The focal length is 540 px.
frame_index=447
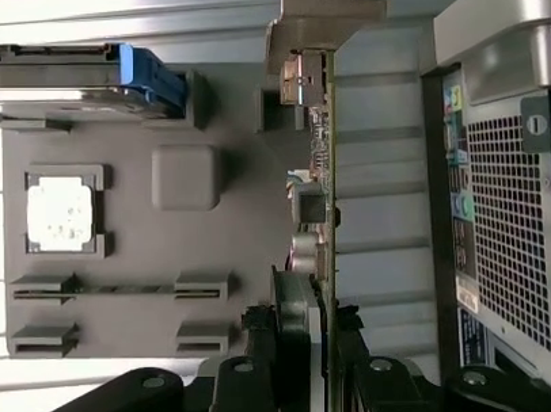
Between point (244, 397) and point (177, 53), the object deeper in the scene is point (177, 53).
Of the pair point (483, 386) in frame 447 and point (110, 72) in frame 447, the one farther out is point (110, 72) in frame 447.
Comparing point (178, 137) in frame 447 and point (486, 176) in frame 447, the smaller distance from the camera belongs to point (486, 176) in frame 447.
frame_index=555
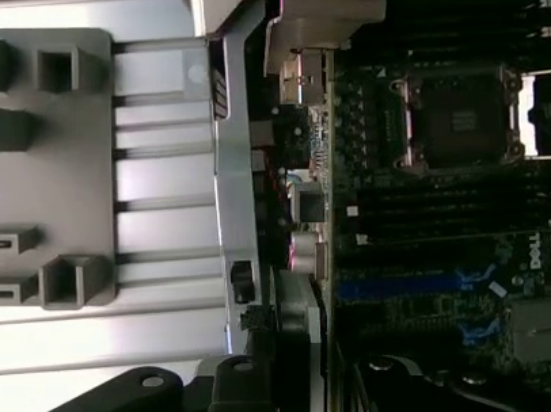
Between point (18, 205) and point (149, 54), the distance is one hundred fifty millimetres.
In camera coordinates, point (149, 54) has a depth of three hundred ninety-five millimetres.
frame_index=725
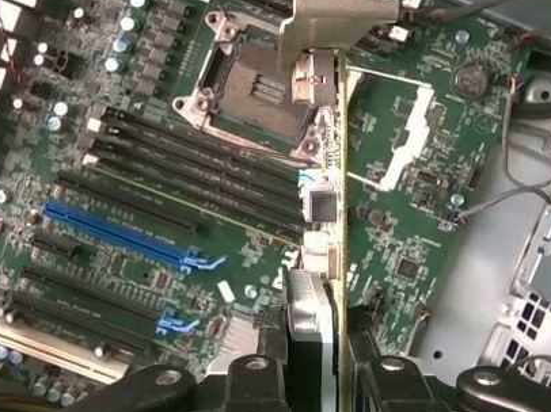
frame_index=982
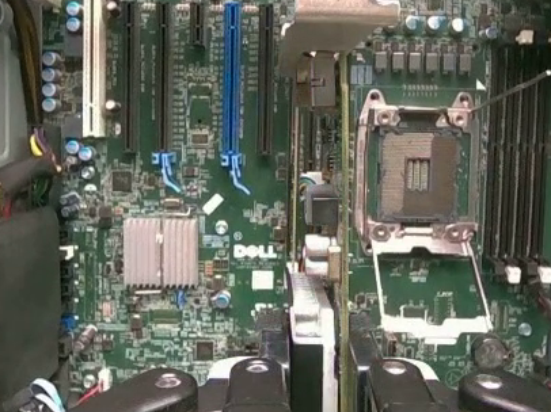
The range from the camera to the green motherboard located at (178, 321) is three hundred thirty-nine millimetres.
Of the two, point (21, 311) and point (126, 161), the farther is point (126, 161).
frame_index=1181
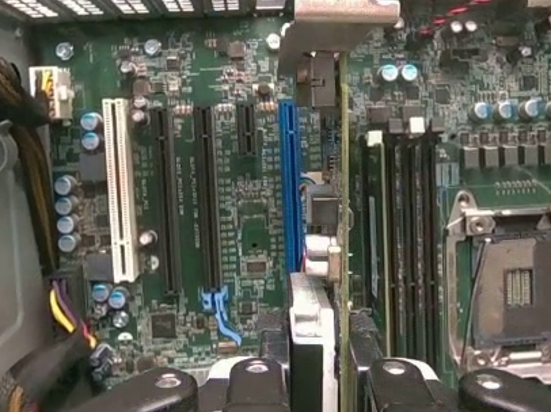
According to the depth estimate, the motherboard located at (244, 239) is two hundred sixty-seven millimetres from the camera.
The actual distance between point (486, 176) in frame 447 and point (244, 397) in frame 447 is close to two hundred forty-nine millimetres.
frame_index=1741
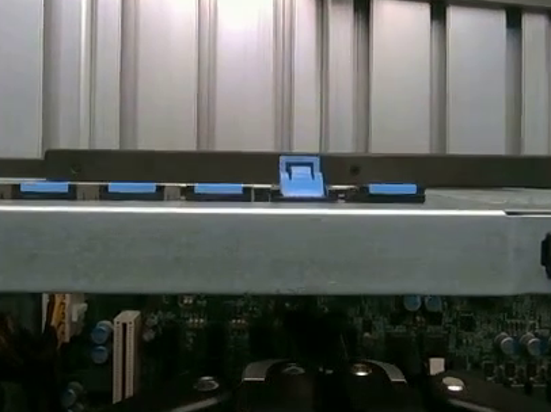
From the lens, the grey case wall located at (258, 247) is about one hundred four millimetres away.
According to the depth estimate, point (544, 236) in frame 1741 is one hundred five millimetres from the camera.
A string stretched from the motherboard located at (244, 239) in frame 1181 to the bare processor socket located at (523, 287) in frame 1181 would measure one hundred forty-six millimetres.
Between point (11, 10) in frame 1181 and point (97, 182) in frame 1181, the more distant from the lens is point (97, 182) in frame 1181.
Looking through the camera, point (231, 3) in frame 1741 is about two hundred sixty-five millimetres away.
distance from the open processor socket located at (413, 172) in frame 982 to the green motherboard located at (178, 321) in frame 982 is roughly one hundred seventy-three millimetres
